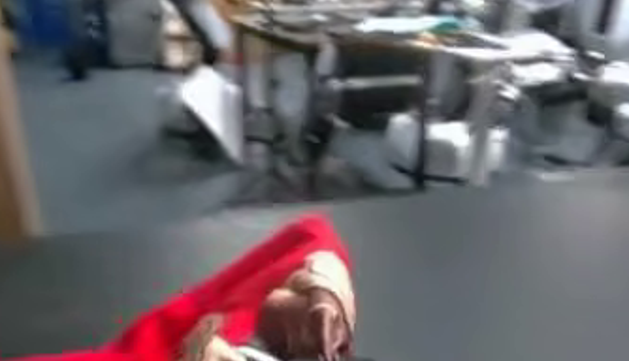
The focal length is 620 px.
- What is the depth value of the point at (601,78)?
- 5.6 ft, roughly.
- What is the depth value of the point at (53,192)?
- 9.8 ft, roughly.
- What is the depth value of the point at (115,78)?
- 18.4 ft, roughly.
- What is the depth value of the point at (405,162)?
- 10.5 ft, roughly.
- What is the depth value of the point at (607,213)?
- 2.2 ft, roughly.
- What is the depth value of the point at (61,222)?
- 8.8 ft, roughly.
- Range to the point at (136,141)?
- 12.5 ft, roughly.
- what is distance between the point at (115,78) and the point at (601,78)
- I get 15.5 ft.
